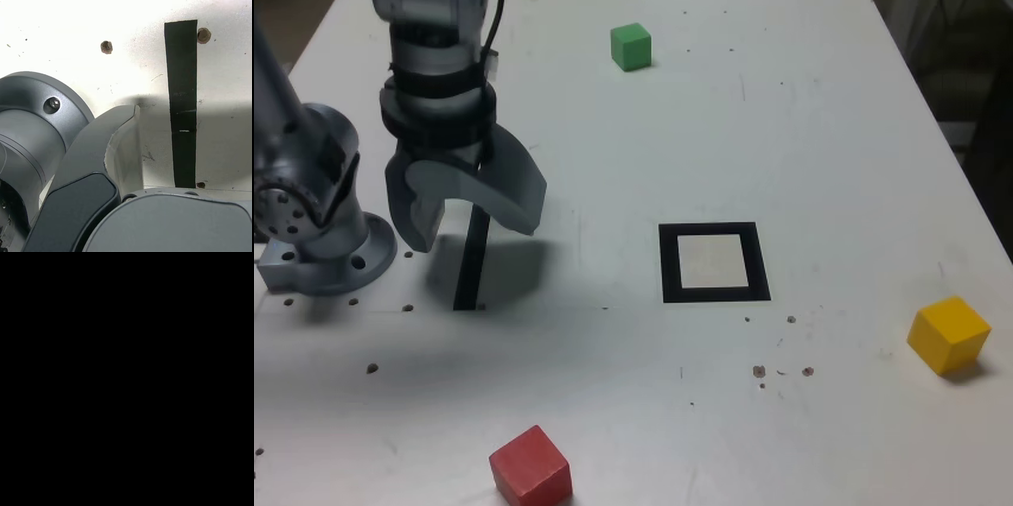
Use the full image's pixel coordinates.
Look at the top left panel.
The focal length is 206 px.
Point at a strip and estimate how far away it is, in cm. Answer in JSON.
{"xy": [182, 100], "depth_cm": 15.3}
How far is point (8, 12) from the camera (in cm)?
14.1
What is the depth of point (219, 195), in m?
0.202
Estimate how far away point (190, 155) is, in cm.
18.0
